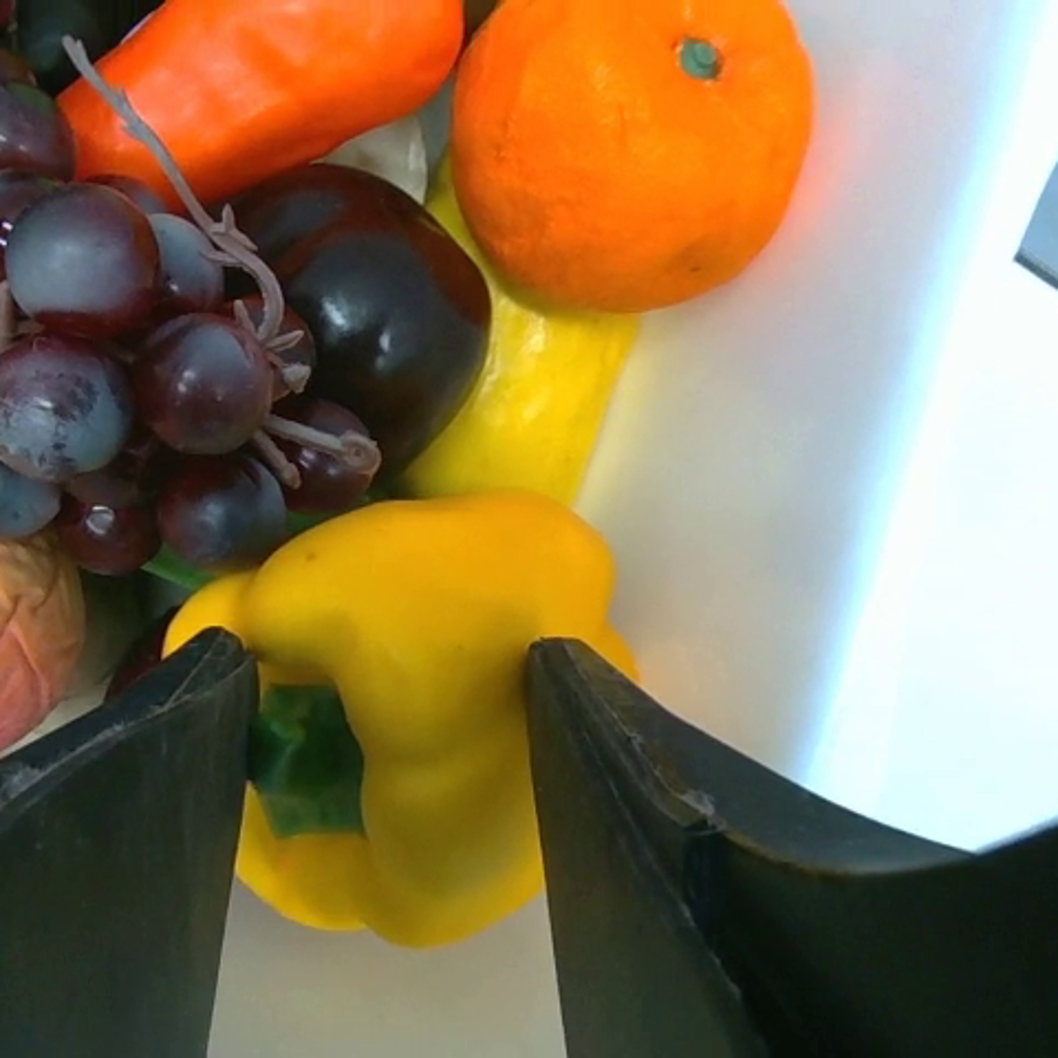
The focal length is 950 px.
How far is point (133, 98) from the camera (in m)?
0.166
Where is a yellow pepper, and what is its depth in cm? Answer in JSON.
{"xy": [389, 616], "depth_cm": 13.4}
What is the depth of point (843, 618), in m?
0.146
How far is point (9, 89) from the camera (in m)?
0.146
